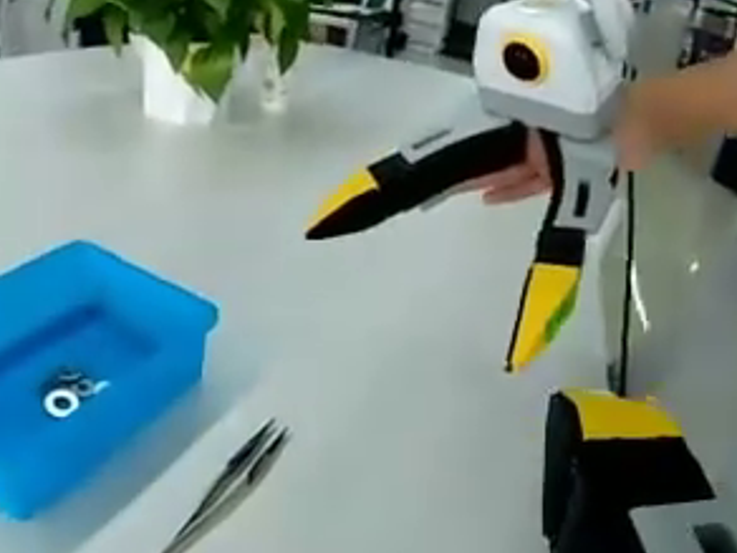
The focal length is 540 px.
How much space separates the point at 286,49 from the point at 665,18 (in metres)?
6.022

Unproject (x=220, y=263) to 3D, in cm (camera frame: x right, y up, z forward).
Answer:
(-12.3, 0.9, 43.7)

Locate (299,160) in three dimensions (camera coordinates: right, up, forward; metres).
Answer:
(-0.092, 0.155, 0.698)

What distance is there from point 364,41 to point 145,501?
2.521m

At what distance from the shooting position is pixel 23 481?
0.605 ft

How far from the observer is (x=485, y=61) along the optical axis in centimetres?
26.1

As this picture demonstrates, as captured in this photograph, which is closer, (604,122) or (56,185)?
(604,122)

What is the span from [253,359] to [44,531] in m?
0.181

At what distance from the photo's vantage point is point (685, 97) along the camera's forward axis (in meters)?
0.278

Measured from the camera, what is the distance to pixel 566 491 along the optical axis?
3.38 inches

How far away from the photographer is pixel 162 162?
1.936ft

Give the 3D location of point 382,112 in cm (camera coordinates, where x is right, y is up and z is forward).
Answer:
(3.3, 32.1, 102.2)

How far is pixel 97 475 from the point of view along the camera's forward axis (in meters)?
0.237

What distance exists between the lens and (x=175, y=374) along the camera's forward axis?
11.24 inches

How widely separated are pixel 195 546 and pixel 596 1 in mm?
324

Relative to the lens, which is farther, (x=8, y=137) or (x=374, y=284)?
(x=8, y=137)

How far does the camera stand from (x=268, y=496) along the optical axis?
0.261 metres

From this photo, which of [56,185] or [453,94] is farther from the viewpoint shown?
[453,94]

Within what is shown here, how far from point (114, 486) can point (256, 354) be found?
0.140 meters

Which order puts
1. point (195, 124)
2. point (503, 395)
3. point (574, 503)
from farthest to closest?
point (195, 124) > point (503, 395) > point (574, 503)

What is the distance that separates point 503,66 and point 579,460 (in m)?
0.219

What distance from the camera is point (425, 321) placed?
0.430m

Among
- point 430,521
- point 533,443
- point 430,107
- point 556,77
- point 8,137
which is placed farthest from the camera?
point 430,107
